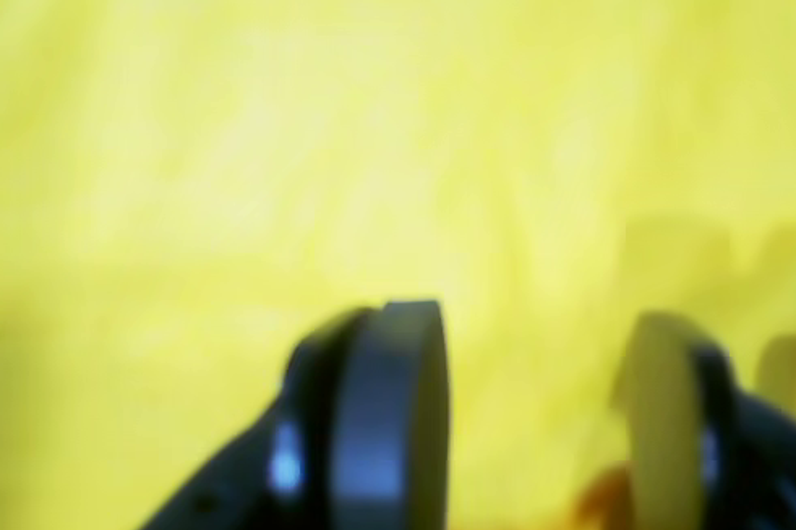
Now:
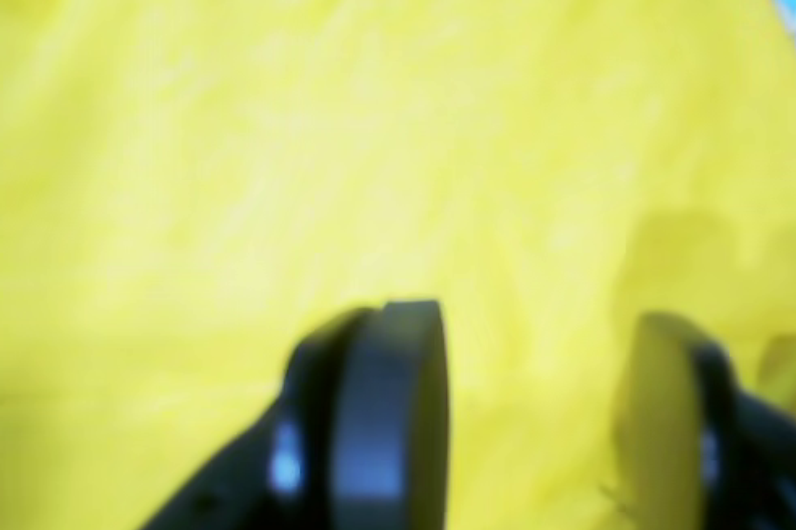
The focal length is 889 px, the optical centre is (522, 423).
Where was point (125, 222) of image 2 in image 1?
[118, 154]
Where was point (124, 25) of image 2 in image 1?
out of view
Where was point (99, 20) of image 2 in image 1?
out of view
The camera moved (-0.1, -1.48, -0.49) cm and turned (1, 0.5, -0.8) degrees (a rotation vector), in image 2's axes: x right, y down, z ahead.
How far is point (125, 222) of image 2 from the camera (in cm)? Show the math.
Match in image 1: (118, 154)
Lens distortion: small
With the camera's turn undone = (118, 154) rotated by (-1, -0.5, 0.8) degrees = (114, 164)
Parallax in y = 164 - 222 = -58 px
Pixels from centre = 164 - 423 = -259 px
Depth = (focal length × move down - pixels from centre × move ahead) / parallax = (889 × (-1.48) - (-259) × (-0.49)) / (-58) = (-1315.72 - 126.91) / (-58) = -1442.63 / (-58) = 24.9 cm
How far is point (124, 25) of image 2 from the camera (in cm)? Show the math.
Match in image 1: out of view, so can't triangulate
Depth ≈ 26.0 cm
